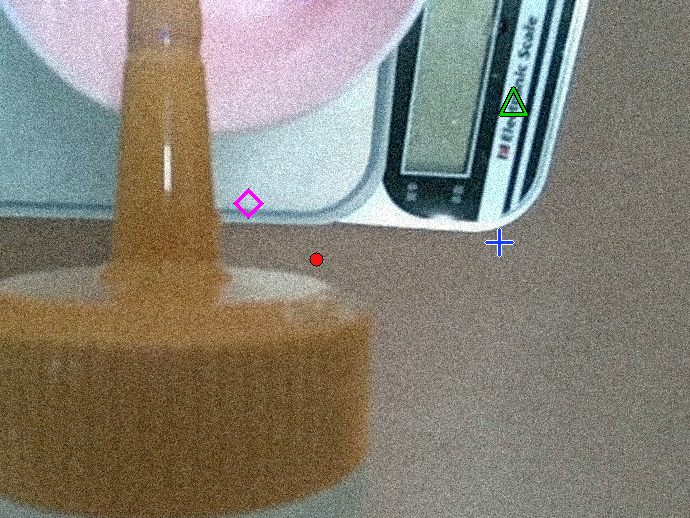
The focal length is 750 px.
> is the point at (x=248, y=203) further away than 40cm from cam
No.
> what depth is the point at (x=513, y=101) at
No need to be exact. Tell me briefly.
23cm, roughly.
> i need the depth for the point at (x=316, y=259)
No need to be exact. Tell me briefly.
Roughly 27cm.
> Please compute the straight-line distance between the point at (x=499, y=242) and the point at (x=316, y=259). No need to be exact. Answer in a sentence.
I get 6cm.
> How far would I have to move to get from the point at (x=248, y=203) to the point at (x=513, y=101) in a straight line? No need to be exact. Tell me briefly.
approx 8cm
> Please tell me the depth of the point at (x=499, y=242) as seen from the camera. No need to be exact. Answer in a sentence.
It's 27cm away.
